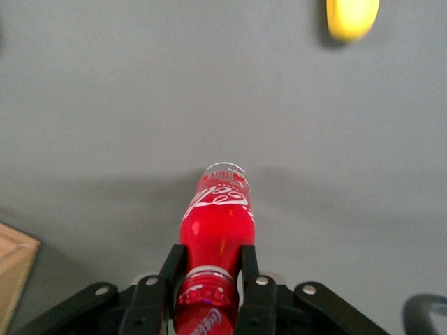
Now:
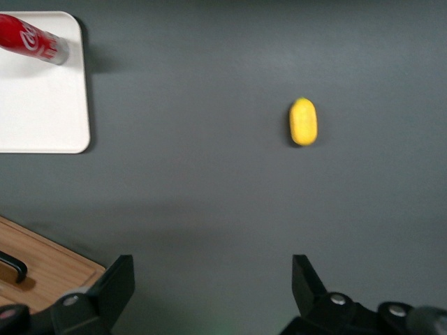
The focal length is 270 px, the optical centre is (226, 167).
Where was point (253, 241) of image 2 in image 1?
[263, 206]
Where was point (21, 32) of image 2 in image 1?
out of view
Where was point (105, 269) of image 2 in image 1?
[40, 244]
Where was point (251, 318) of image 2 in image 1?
hidden
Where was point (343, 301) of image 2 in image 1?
on the gripper
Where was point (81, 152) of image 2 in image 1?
out of view
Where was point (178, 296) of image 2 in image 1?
hidden
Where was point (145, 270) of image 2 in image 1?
[100, 247]
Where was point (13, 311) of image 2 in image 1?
on the gripper
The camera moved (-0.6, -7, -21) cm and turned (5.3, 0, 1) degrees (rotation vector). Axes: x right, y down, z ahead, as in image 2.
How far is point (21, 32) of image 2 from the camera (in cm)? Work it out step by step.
Same point in image 1: out of view, so can't triangulate
Depth by eye ≈ 41.4 cm
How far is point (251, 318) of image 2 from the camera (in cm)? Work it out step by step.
Same point in image 1: hidden, so can't triangulate
Depth by eye ≈ 60.7 cm
